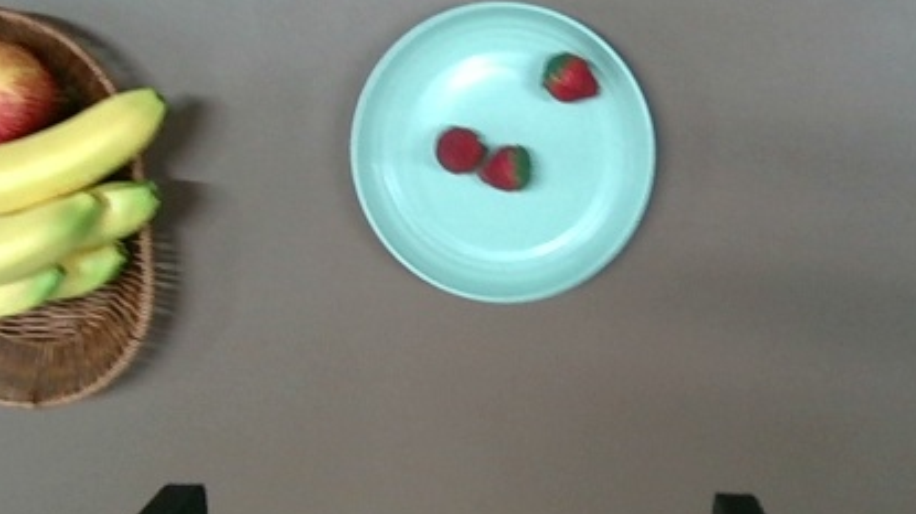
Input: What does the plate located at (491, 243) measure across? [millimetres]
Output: It's about 200 mm across.
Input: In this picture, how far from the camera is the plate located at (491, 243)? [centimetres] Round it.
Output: That's 59 cm.
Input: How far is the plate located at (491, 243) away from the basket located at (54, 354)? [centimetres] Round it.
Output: Roughly 33 cm.
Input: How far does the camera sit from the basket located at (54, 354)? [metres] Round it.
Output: The camera is 0.62 m from the basket located at (54, 354).
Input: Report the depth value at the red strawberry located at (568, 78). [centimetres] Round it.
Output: It's roughly 54 cm from the lens.
